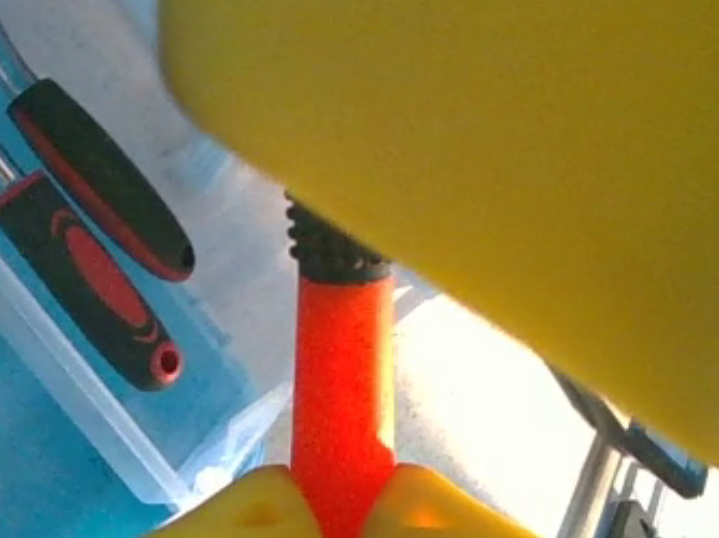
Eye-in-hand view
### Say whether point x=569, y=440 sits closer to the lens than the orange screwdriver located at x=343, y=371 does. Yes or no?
No

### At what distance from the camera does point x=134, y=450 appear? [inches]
8.3in

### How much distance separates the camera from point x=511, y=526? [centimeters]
7.9cm

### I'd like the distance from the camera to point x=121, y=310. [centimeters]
21.7cm

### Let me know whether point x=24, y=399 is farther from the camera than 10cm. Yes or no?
Yes

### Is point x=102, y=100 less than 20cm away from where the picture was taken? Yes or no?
No

